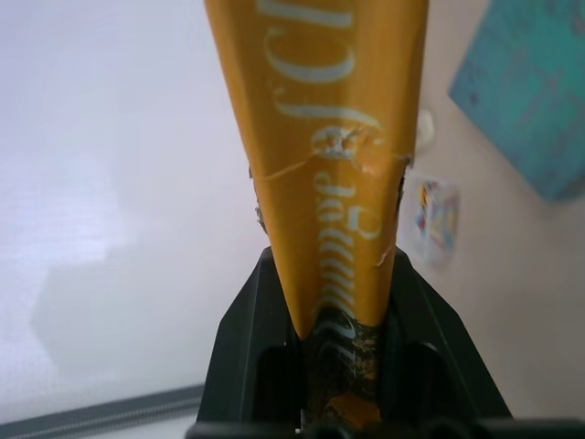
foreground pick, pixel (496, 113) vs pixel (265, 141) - Pixel (265, 141)
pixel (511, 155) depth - 0.322 meters
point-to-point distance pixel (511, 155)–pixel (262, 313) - 0.337 meters
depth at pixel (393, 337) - 0.062 meters
